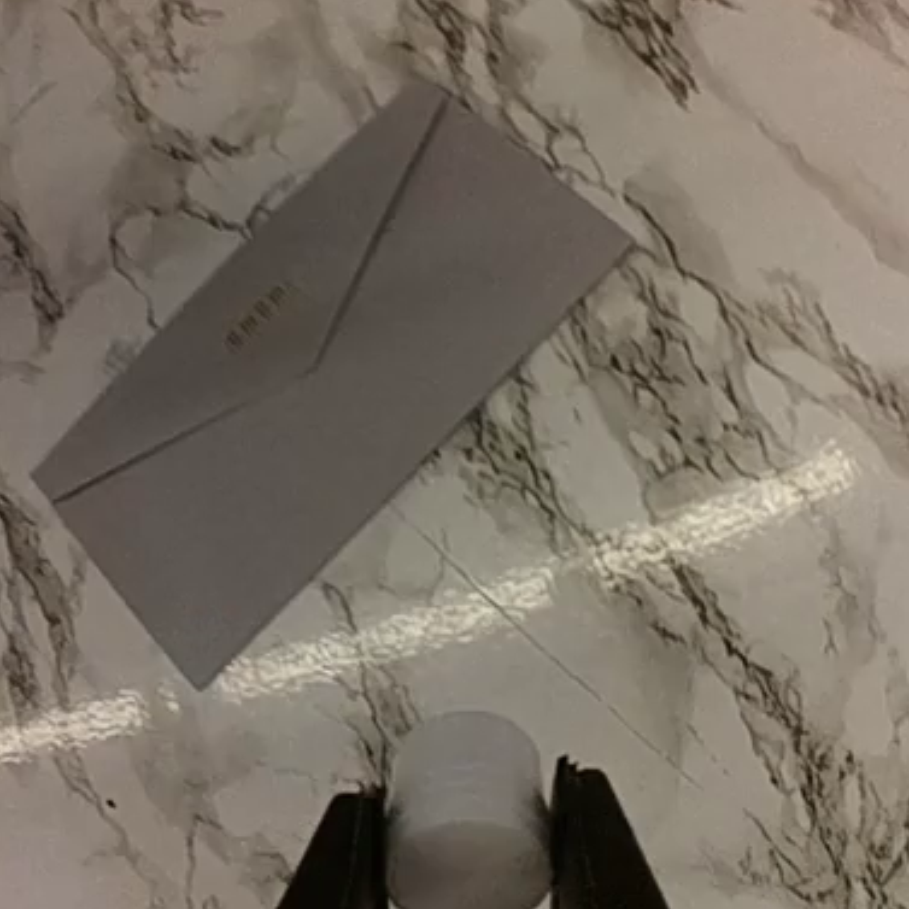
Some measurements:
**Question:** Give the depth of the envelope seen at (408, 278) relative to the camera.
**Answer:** Looks like 29.3 cm.

